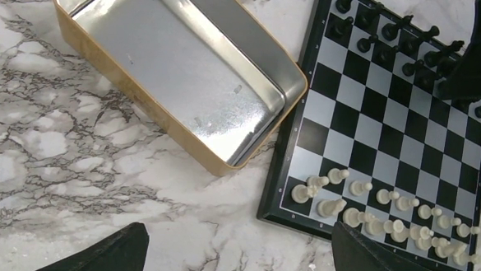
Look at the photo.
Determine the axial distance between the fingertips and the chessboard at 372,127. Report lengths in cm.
22
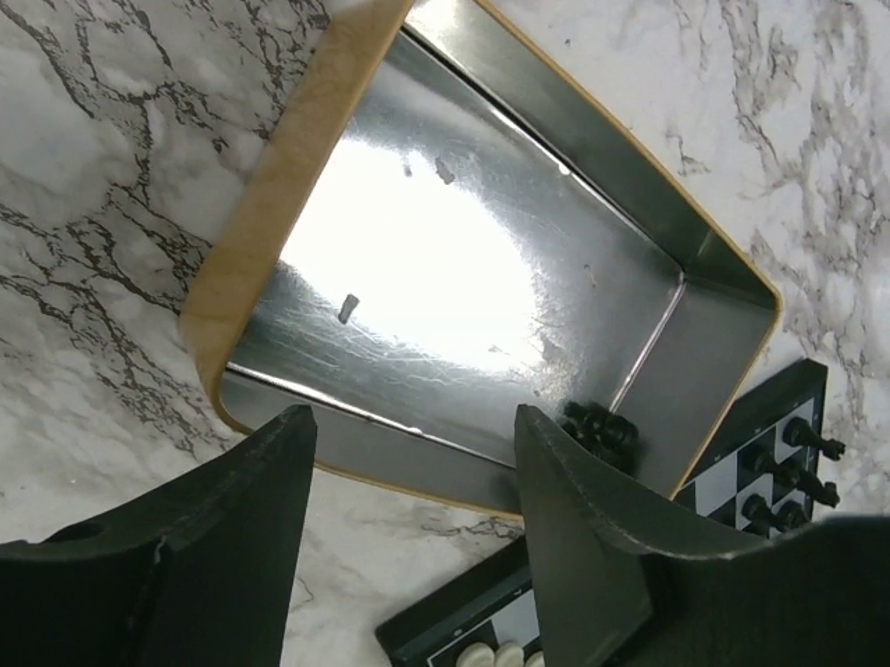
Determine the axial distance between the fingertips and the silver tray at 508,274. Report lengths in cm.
8
